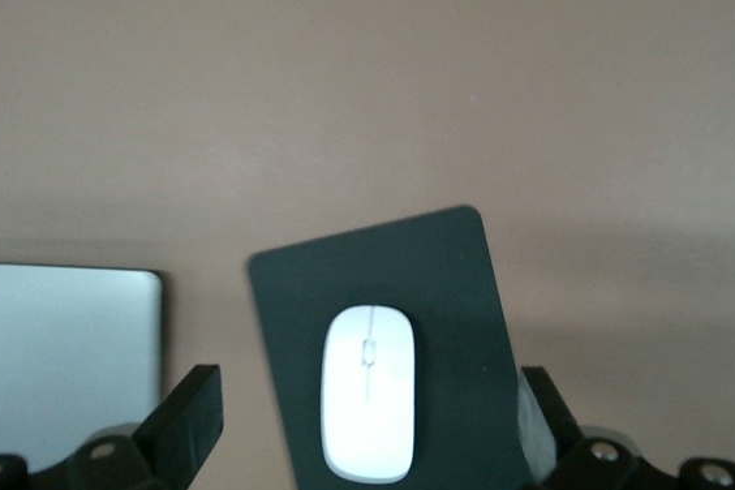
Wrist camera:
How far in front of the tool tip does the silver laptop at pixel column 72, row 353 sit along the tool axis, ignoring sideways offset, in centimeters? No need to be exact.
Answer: Approx. 18 cm.
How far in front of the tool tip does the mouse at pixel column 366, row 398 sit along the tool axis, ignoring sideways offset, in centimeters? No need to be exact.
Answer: Approx. 14 cm.
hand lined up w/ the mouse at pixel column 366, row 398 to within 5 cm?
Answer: no
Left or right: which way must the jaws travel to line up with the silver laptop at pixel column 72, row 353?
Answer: Left for the silver laptop at pixel column 72, row 353.
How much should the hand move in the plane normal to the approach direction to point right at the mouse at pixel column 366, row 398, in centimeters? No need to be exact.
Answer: To line the gripper up with the mouse at pixel column 366, row 398 in its own frame, it should move 1 cm left and 7 cm down.
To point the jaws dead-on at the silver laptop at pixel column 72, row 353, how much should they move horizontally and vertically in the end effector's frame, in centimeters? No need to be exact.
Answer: The gripper should go 22 cm left and 6 cm down.
